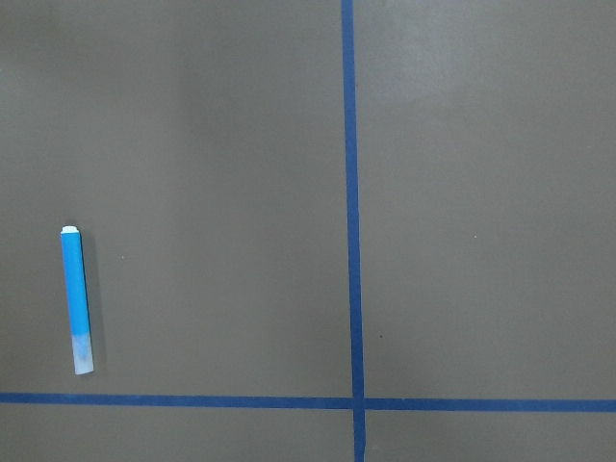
1. the depth at the surface at 254,448 (inches)? A rough figure will do. Tell me briefly.
The distance from the camera to the surface at 254,448 is 15 in.
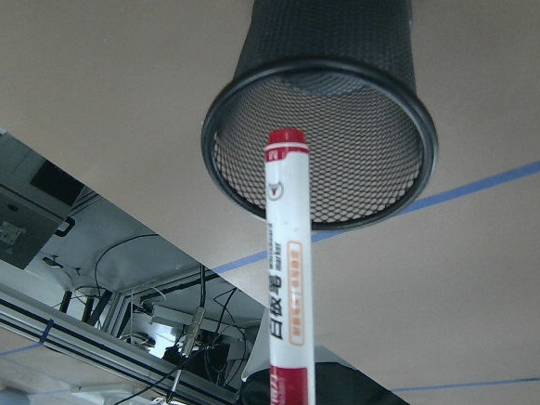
2. the depth at the surface at 103,402 (inches)? A rough figure will do. Tell me briefly.
The distance from the camera to the surface at 103,402 is 45 in.
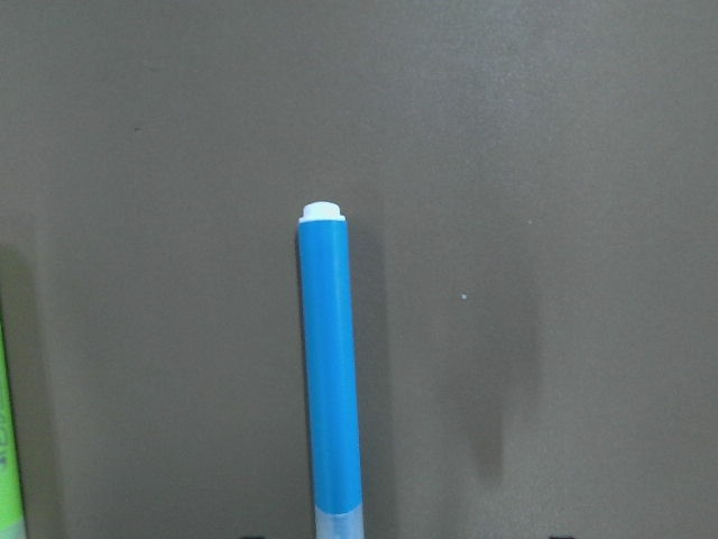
3. the depth at the surface at 215,225 (inches)? A rough figure will do. Tell me briefly.
The distance from the camera to the surface at 215,225 is 7 in.
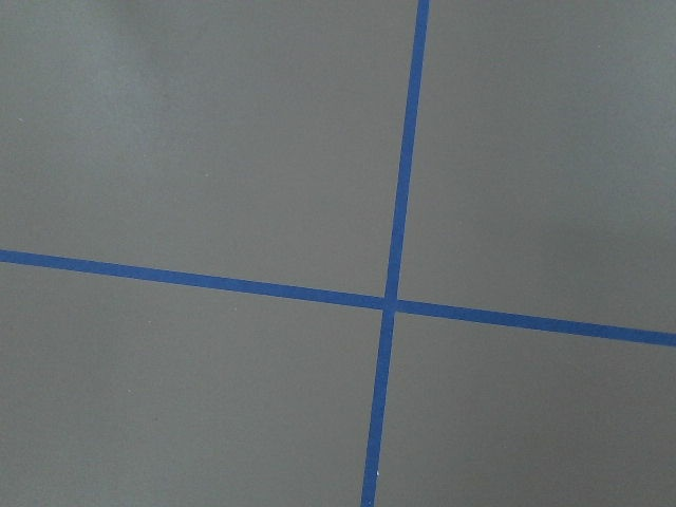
4. the depth at the surface at 313,332 (inches)? A rough figure will do. Tell me briefly.
The distance from the camera to the surface at 313,332 is 15 in.
